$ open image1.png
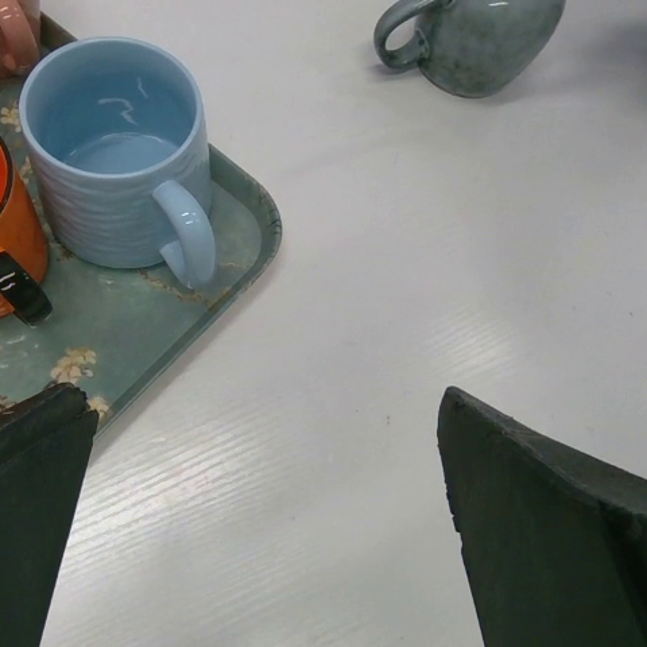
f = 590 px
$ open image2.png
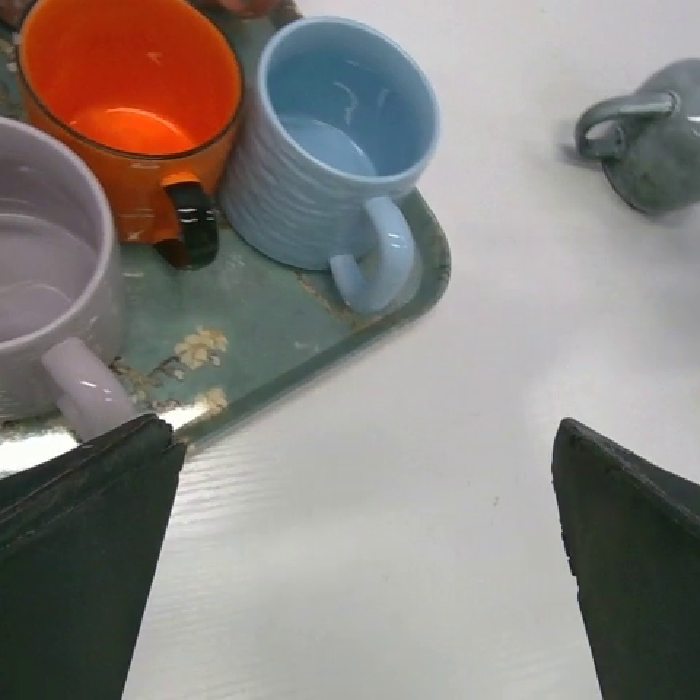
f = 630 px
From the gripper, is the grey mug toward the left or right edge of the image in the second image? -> right
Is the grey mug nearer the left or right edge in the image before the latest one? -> right
